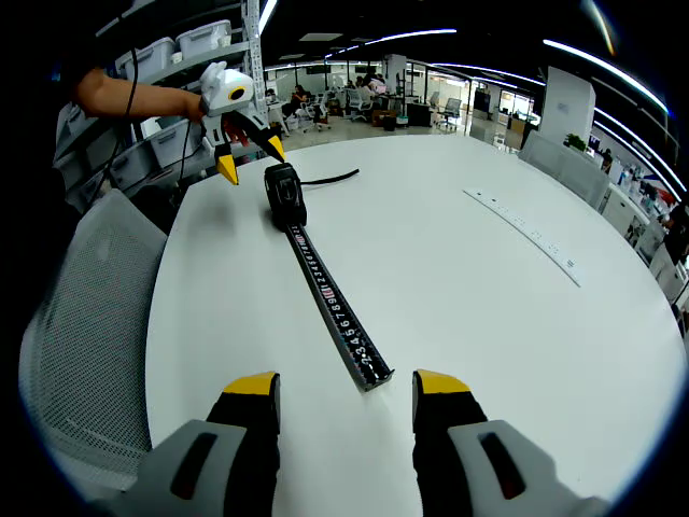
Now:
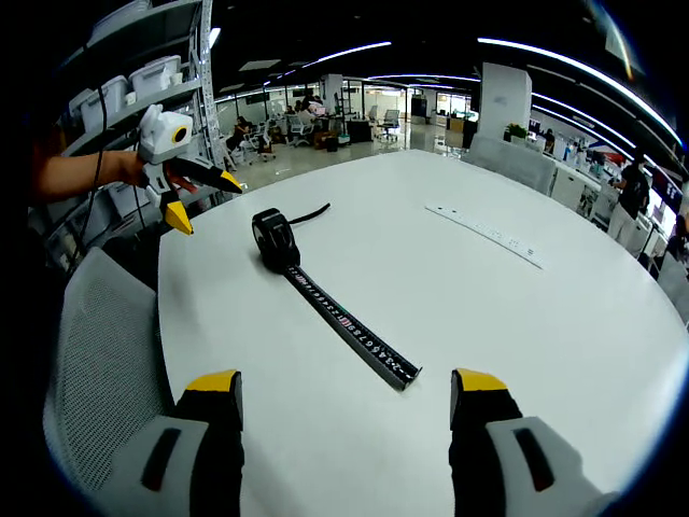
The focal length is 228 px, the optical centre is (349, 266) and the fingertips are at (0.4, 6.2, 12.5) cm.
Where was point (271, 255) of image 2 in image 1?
[277, 211]
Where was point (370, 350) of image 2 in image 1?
[343, 332]
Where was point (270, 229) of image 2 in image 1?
[277, 183]
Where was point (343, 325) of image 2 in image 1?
[324, 296]
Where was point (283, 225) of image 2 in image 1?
[291, 180]
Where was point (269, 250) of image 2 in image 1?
[275, 205]
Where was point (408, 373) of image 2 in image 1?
[377, 372]
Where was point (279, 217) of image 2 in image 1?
[289, 171]
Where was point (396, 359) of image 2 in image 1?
[369, 350]
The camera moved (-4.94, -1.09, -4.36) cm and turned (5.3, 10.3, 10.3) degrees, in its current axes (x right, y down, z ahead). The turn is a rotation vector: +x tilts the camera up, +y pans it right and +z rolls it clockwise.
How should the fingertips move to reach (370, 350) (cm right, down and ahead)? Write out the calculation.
Same point in image 1: (343, 332)
Lens distortion: small
Corrected for the turn = (343, 332) rotated by (-5.3, -10.3, -10.3) degrees = (315, 361)
Disparity in x = 315 - 370 = -55 px
Pixels from centre = 315 - 349 = -34 px
Depth = (focal length × move right - pixels from centre × move ahead) / disparity = (228 × (-4.94) - (-34) × (-4.36)) / (-55) = (-1126.32 - 148.24) / (-55) = -1274.56 / (-55) = 23.2 cm
Right of the camera ≈ 2.4 cm
Down from the camera ≈ 9.1 cm
Offset = (right, down, depth) - fingertips = (2.4, 9.1, 23.2) - (0.4, 6.2, 12.5) = (2.0, 2.9, 10.7) cm
Is that point where the fingertips would close? no
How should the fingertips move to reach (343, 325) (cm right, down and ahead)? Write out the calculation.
Same point in image 1: (324, 296)
Lens distortion: small
Corrected for the turn = (324, 296) rotated by (-5.3, -10.3, -10.3) degrees = (289, 327)
Disparity in x = 289 - 343 = -54 px
Pixels from centre = 289 - 349 = -60 px
Depth = (focal length × move right - pixels from centre × move ahead) / disparity = (228 × (-4.94) - (-60) × (-4.36)) / (-54) = (-1126.32 - 261.6) / (-54) = -1387.92 / (-54) = 25.7 cm
Right of the camera ≈ -0.6 cm
Down from the camera ≈ 6.9 cm
Offset = (right, down, depth) - fingertips = (-0.6, 6.9, 25.7) - (0.4, 6.2, 12.5) = (-1.0, 0.7, 13.2) cm
Is that point where the fingertips would close? no
